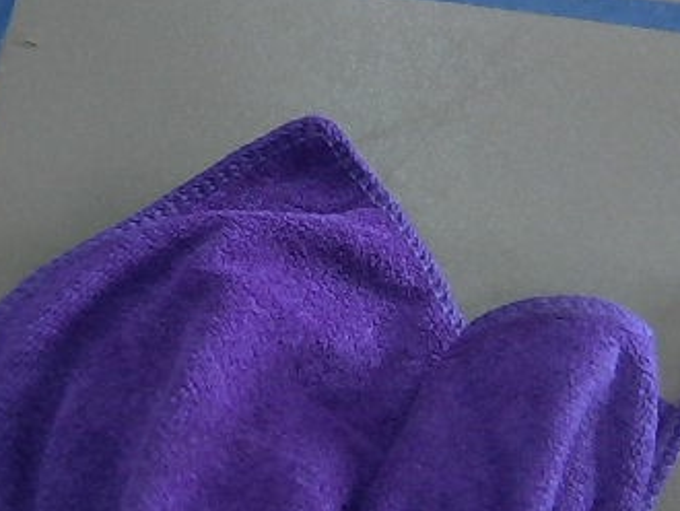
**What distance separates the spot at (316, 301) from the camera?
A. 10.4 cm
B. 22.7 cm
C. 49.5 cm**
B

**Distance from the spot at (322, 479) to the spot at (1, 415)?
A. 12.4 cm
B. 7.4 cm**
B

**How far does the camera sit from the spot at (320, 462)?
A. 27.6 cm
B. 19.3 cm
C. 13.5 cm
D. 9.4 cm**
B

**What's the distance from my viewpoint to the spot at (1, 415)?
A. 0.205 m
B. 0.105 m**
A

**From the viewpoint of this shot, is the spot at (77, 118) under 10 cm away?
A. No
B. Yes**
A

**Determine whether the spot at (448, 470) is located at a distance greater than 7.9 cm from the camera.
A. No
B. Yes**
B

